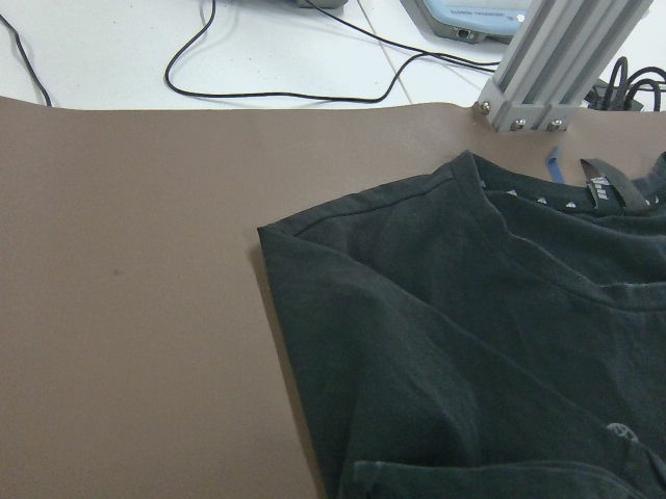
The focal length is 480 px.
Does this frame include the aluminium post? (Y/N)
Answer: Y.
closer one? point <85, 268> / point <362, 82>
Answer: point <85, 268>
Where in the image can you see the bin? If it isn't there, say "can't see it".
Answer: can't see it
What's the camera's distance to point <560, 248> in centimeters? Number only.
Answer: 28.8
